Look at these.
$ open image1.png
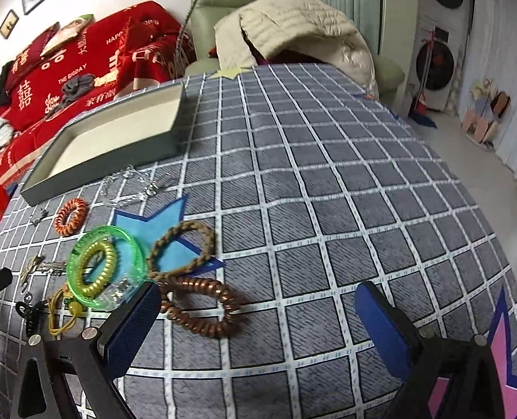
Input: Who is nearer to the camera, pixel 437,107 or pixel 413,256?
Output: pixel 413,256
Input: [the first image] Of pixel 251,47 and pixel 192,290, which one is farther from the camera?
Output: pixel 251,47
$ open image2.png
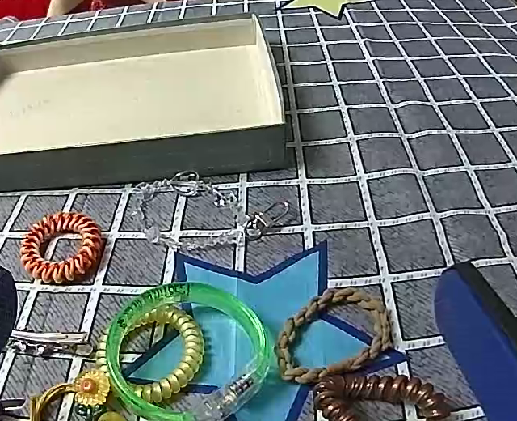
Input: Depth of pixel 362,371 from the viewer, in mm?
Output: 225
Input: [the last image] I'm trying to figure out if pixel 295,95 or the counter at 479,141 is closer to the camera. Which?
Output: counter at 479,141
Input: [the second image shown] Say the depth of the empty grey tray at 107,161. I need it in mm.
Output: 319
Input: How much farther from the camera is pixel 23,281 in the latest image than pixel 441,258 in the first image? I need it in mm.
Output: 123
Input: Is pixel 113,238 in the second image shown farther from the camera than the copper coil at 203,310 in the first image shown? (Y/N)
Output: Y
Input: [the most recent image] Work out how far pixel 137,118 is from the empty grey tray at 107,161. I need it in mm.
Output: 85
